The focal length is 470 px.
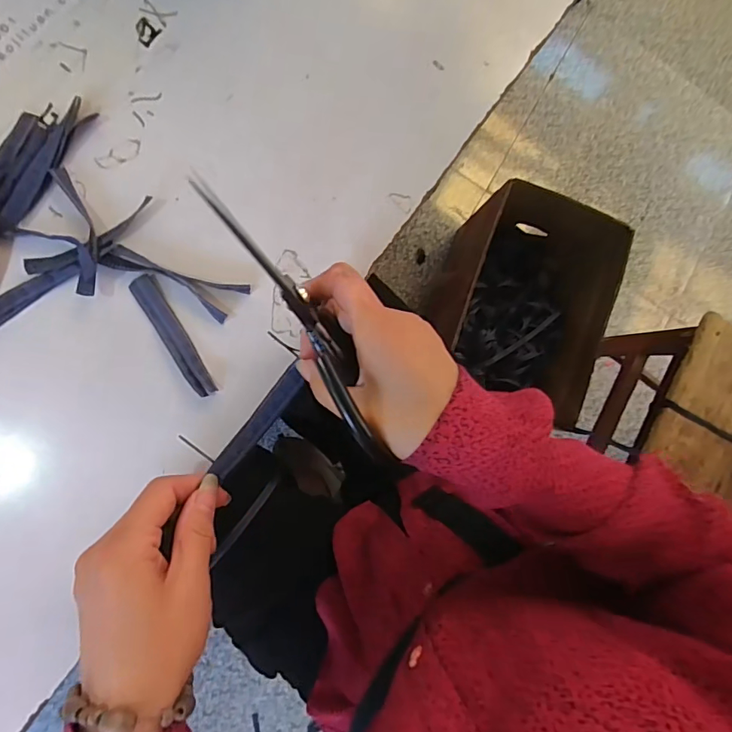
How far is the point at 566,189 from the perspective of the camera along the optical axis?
1.240 meters

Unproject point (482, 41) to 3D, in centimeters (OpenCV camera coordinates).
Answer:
(8.8, -24.6, 35.9)

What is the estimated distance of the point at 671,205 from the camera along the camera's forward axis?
4.264 feet

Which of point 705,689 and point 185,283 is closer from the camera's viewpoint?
point 705,689

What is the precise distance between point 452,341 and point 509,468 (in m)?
0.657

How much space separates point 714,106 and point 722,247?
406 mm

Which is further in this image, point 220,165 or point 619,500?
point 220,165

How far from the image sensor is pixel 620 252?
0.933 meters

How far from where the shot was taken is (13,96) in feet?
1.003

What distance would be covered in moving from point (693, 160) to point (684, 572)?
57.43 inches

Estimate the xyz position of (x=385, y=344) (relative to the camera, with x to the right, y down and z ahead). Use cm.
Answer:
(1.0, -1.1, 24.8)

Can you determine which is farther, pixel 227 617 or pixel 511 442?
pixel 227 617

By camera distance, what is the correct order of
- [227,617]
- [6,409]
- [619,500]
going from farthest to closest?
[227,617] > [6,409] > [619,500]

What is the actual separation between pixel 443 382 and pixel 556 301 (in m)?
0.929

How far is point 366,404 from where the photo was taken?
0.261 meters

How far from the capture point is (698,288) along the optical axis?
4.227ft

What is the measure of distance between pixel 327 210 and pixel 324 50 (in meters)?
0.117

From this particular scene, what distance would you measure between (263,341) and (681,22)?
1.670 meters

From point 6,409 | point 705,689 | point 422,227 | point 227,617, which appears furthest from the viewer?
point 422,227

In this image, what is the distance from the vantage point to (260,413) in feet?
0.969

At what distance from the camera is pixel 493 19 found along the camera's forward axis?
363 mm

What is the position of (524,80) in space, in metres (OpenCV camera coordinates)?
(0.415, -0.747, 1.239)

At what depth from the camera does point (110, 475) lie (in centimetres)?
30.5
